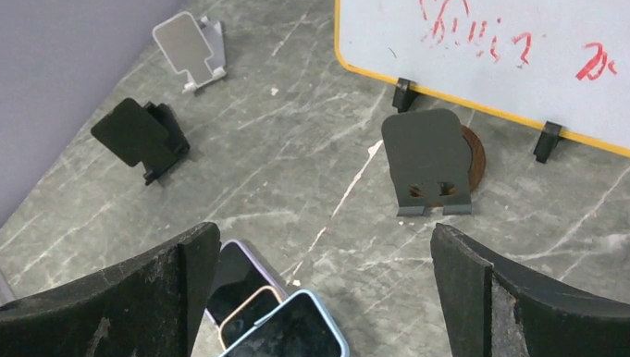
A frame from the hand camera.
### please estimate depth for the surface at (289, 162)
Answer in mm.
479 mm or so.

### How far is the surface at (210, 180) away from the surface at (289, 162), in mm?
113 mm

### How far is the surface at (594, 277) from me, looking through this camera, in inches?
Depth: 11.8 in.

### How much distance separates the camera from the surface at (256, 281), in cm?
41.2 cm.

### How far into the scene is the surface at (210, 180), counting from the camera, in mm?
The surface at (210, 180) sits about 521 mm away.

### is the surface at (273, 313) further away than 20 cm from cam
Yes.

